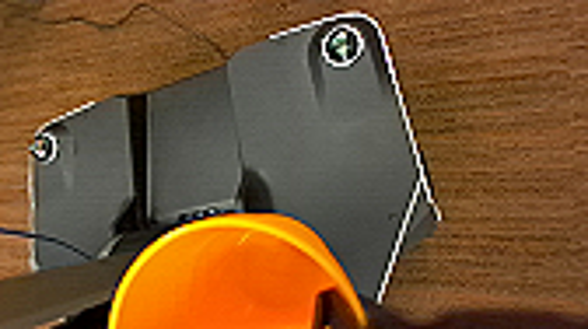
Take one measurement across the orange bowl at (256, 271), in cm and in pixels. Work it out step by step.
Real span ≈ 7.6 cm
Edge pixels: (127, 271), (341, 271)
Span in pixels = 341 − 127 = 214 px
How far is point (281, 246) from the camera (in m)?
0.15
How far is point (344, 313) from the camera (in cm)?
10.4
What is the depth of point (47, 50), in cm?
86.0
